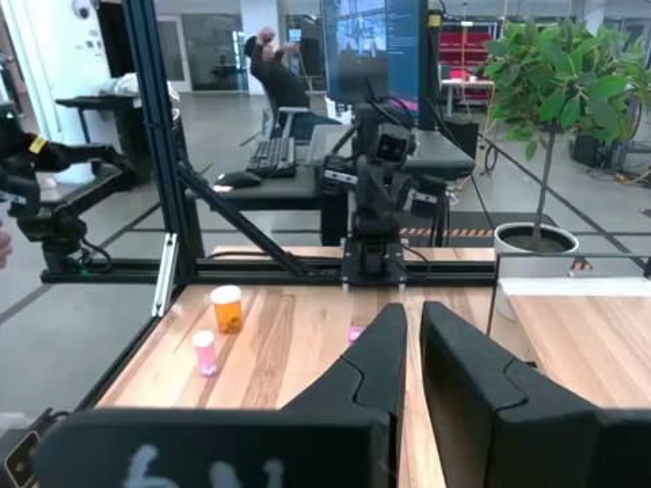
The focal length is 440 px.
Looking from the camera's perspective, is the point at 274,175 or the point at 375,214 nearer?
the point at 375,214

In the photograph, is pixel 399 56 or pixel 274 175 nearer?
pixel 399 56

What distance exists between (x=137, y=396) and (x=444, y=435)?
0.605 m

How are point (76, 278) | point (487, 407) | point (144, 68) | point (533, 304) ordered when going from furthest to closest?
point (76, 278), point (144, 68), point (533, 304), point (487, 407)

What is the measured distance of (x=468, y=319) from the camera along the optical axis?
0.720m

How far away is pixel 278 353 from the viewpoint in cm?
66.8

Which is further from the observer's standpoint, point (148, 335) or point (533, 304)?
point (148, 335)

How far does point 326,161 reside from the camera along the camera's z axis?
62.8cm

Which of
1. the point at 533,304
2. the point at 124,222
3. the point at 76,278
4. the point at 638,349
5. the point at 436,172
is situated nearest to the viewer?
the point at 638,349

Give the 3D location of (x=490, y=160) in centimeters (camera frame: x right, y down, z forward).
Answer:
(177.0, -89.5, 453.8)

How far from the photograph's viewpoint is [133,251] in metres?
2.918

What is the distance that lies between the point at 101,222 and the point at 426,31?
3.067 meters

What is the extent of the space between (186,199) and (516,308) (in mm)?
586

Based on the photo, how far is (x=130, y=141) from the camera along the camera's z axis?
372.5 cm

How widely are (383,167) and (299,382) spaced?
327 mm

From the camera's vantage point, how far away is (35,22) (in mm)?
3663

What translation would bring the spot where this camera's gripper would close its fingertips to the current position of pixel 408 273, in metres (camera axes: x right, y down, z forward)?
(0.140, 0.037, 0.727)

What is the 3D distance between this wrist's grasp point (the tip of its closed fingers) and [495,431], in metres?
0.048

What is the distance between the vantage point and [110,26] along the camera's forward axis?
3.807 m

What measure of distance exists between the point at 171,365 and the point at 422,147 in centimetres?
97.7

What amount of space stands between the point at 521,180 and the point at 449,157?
325.4 centimetres

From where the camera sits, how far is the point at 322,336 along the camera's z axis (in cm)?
70.0

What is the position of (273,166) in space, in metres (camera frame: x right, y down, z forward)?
(-0.147, -0.226, 1.293)

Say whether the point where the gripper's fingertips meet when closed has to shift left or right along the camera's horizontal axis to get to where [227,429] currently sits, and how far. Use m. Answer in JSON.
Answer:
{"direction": "left", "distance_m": 0.030}

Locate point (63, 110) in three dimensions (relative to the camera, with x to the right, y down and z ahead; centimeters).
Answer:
(-214.0, -109.8, 382.3)

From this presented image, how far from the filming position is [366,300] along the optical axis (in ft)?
2.594

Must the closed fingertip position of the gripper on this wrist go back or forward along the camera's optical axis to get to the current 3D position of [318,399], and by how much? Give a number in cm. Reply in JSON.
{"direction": "back", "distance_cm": 4.6}
